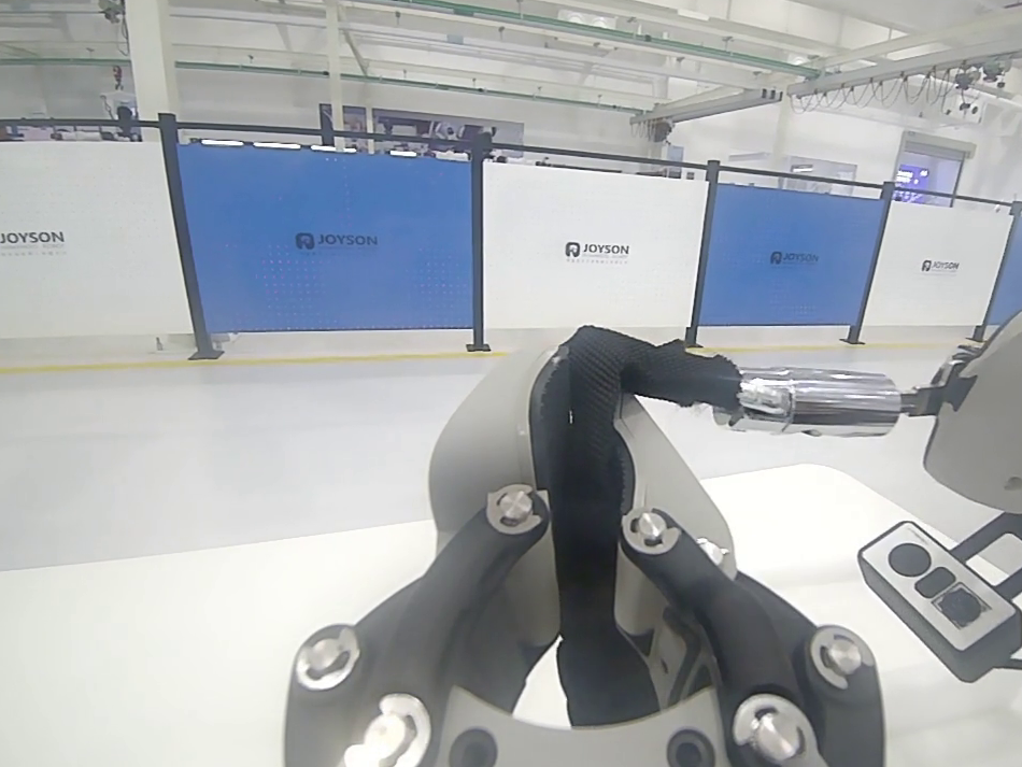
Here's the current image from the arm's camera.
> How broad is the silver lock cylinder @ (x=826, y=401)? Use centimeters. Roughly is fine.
2 cm.
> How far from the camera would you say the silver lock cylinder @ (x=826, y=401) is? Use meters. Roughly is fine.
0.14 m.
